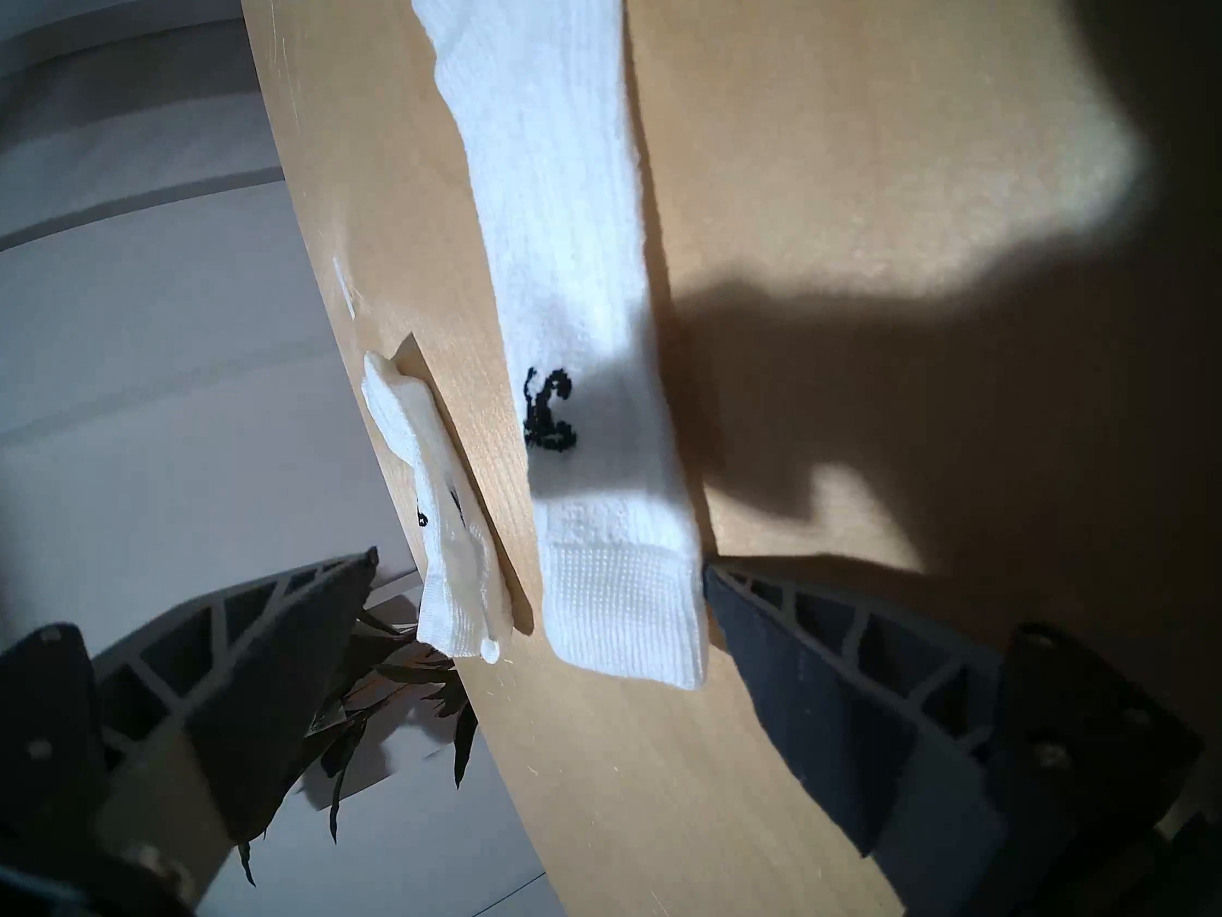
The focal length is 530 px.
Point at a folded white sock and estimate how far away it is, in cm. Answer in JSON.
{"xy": [428, 504], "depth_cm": 24.1}
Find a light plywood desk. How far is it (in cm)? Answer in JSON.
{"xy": [853, 103], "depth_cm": 6.3}
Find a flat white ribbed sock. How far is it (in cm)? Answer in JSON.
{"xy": [548, 180], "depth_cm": 11.8}
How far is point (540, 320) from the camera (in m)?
0.134
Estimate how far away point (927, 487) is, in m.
0.072
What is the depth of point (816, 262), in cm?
7.6
